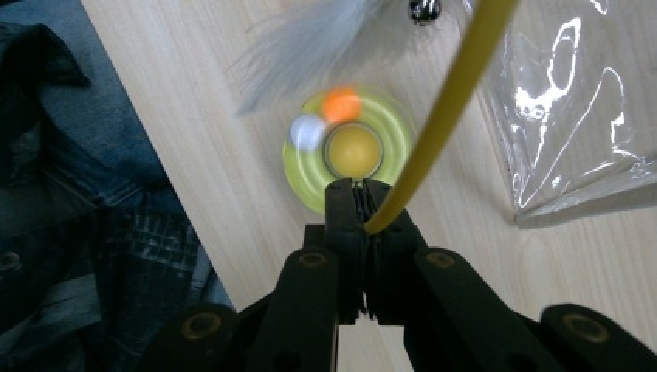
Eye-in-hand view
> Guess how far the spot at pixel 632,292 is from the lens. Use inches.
Approximately 11.6 inches
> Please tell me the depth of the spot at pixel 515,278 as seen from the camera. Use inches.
Approximately 11.4 inches
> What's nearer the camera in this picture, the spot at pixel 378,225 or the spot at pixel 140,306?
The spot at pixel 378,225
